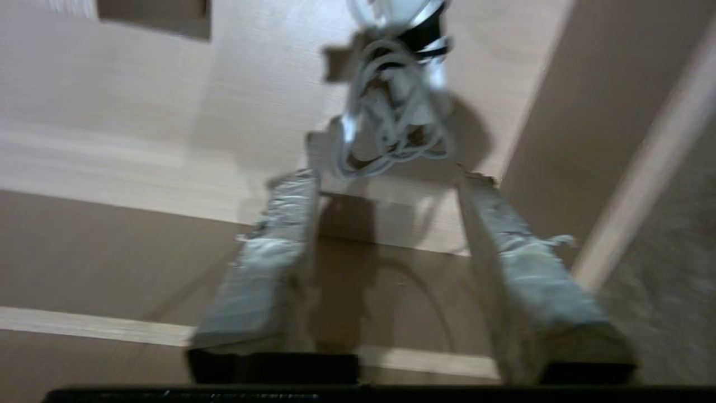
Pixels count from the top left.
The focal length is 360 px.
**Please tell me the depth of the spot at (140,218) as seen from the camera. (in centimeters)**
29.2

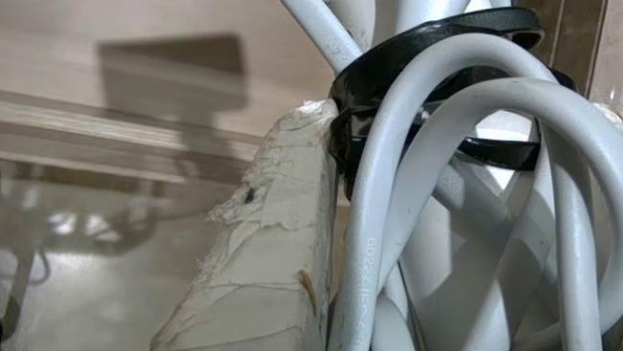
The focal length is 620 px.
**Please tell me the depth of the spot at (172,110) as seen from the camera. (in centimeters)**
65.7

